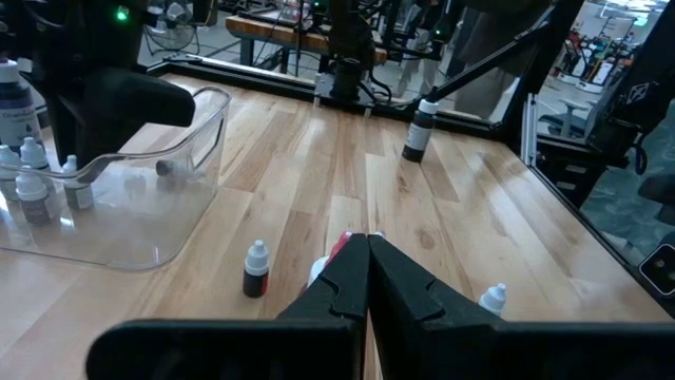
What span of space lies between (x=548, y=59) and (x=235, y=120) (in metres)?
0.610

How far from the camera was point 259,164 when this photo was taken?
17.81 inches

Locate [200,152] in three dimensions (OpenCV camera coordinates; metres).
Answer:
(-0.120, -0.036, 0.294)

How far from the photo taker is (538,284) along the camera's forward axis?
1.162ft

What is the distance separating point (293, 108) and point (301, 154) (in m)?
0.203

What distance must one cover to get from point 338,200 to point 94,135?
0.812 ft

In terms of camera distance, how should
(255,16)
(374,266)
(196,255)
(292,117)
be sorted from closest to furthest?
(374,266), (196,255), (292,117), (255,16)

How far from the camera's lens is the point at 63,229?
0.258 m

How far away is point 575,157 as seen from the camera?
0.750 metres

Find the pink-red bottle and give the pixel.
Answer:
(336, 250)

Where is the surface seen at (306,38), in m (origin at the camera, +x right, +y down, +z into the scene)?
(-0.162, -0.738, 1.621)

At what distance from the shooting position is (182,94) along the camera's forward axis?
0.803 feet

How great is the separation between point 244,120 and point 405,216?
0.319m

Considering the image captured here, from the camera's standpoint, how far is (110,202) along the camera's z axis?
252mm

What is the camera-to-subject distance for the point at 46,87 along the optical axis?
0.822 ft

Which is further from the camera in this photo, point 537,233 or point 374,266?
point 537,233

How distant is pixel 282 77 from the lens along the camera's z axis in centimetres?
75.5

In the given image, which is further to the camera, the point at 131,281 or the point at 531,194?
the point at 531,194
